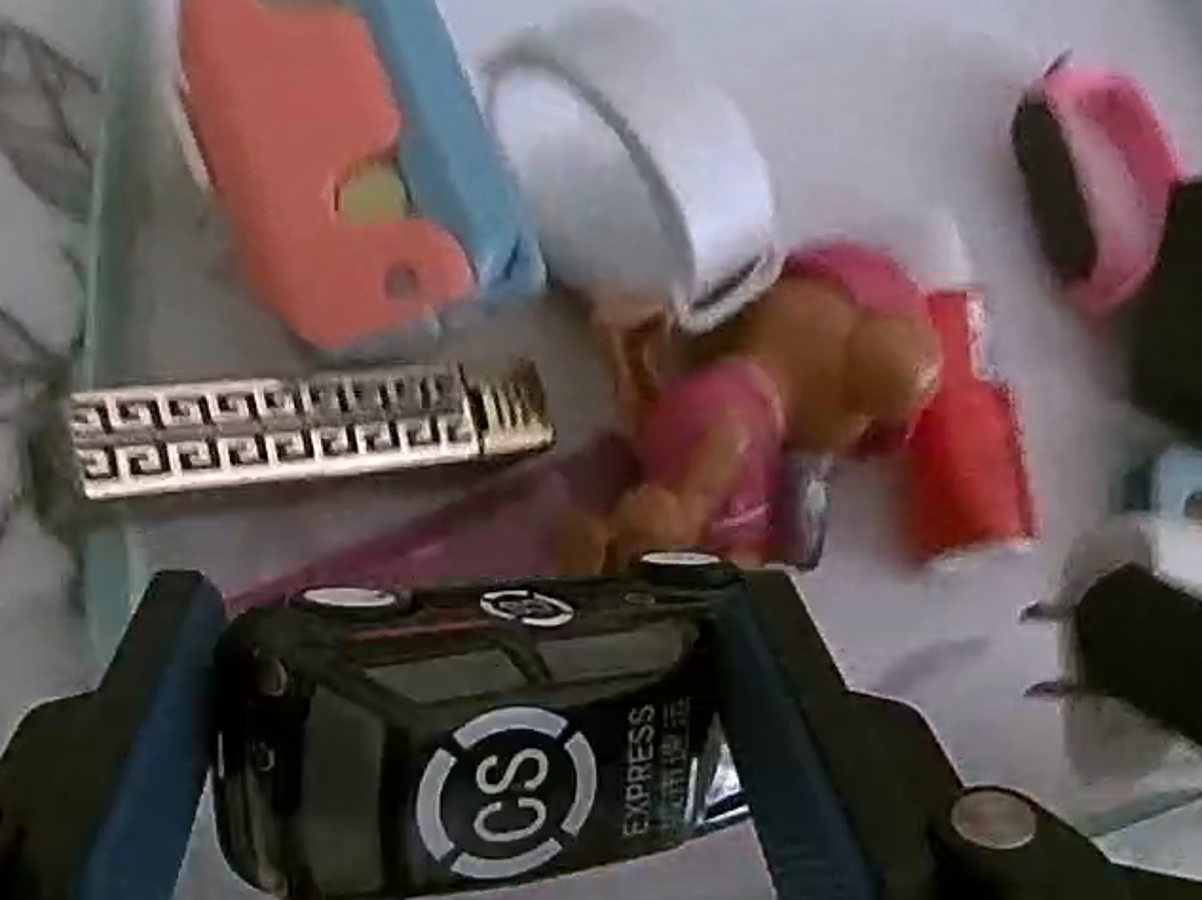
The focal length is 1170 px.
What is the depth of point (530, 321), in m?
0.211
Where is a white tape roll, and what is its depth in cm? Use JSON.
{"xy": [648, 166], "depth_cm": 17.7}
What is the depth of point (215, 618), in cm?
11.5
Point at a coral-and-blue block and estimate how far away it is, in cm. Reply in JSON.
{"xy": [344, 156], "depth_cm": 16.9}
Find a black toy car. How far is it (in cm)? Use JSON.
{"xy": [487, 754], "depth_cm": 10.1}
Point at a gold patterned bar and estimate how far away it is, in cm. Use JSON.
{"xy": [306, 441], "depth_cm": 16.2}
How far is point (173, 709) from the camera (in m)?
0.099
